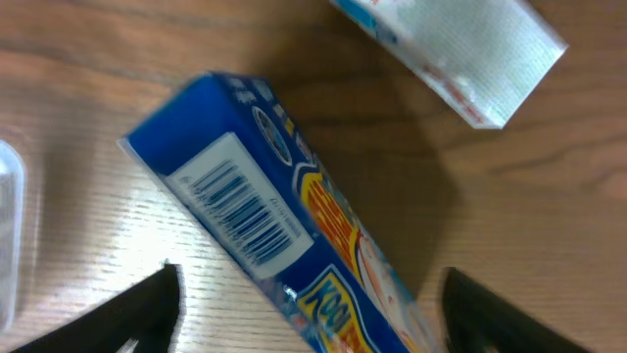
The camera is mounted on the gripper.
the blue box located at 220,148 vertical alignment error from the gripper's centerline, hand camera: up: 4.6 cm
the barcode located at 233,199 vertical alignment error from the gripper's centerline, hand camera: up: 3.4 cm
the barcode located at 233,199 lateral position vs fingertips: left: 1.8 cm
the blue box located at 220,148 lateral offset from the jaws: left: 2.1 cm
